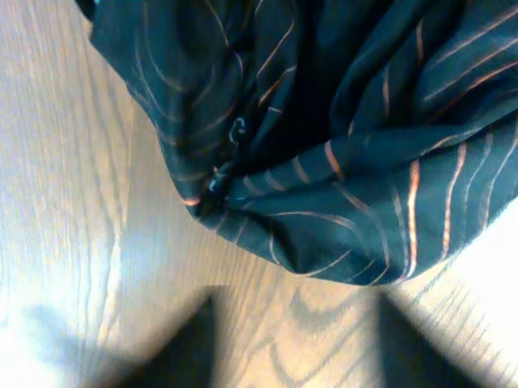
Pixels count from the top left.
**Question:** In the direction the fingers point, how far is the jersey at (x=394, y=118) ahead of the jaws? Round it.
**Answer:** 6 centimeters

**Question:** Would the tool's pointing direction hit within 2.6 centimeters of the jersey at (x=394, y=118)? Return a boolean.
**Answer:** False

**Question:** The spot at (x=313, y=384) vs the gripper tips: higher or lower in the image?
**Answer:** Lower

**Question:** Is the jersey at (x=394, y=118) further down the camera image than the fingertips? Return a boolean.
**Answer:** False

